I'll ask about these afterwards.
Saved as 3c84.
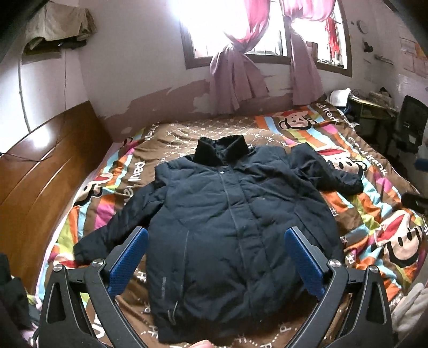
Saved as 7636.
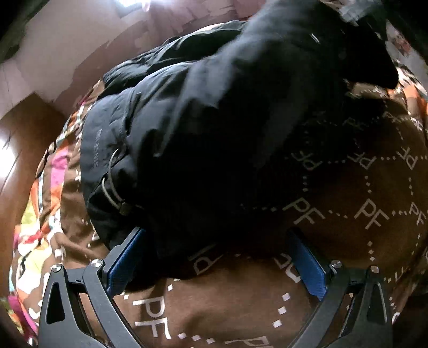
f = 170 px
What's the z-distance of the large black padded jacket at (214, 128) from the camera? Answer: 0.083 m.
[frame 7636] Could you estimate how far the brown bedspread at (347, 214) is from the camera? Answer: 0.114 m.
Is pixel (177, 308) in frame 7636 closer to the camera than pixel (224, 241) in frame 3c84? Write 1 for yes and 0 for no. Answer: 1
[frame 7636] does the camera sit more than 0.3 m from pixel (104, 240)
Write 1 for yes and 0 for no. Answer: 0
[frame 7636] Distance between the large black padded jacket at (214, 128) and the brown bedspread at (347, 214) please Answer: 0.141 m.
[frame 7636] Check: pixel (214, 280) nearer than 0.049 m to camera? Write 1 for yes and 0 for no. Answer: 0
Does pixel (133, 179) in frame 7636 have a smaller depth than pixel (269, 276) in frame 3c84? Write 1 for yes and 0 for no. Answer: 1
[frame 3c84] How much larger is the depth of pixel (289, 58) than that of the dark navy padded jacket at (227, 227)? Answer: 0.605 m.
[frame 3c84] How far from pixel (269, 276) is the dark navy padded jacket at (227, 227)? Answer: 0.167 m.
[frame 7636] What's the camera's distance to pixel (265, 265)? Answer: 0.100 m.
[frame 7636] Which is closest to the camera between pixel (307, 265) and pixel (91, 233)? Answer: Pixel (307, 265).
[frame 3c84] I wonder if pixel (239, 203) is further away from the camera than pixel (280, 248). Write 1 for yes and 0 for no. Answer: 1
